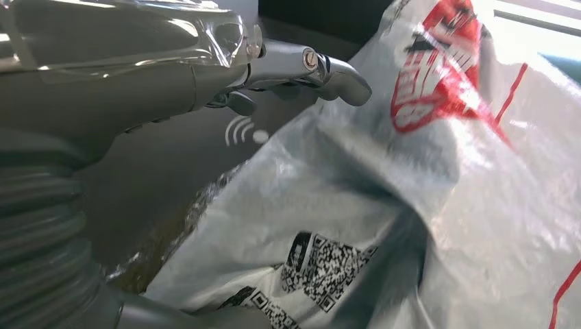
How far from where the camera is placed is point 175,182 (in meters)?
0.219

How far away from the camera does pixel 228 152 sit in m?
0.239

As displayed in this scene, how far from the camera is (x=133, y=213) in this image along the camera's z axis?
0.202 m

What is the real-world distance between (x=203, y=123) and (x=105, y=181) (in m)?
0.086

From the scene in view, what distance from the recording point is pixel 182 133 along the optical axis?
0.807 ft

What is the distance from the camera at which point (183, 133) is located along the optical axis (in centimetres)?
24.6

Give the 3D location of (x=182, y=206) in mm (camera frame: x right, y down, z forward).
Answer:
(-76, 28, 208)

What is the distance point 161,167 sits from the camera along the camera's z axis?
0.739 feet

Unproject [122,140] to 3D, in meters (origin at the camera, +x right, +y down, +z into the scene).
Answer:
(-0.135, -0.021, 0.237)

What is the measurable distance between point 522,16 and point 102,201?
809 mm

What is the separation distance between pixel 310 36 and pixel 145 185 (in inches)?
9.07

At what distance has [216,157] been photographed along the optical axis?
0.235 metres

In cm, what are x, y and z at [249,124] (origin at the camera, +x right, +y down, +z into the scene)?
(-3.6, -3.7, 25.7)

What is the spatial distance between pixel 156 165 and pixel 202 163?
0.034 m

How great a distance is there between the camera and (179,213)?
0.674 feet

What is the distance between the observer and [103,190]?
21.0 centimetres

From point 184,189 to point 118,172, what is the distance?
0.052 meters
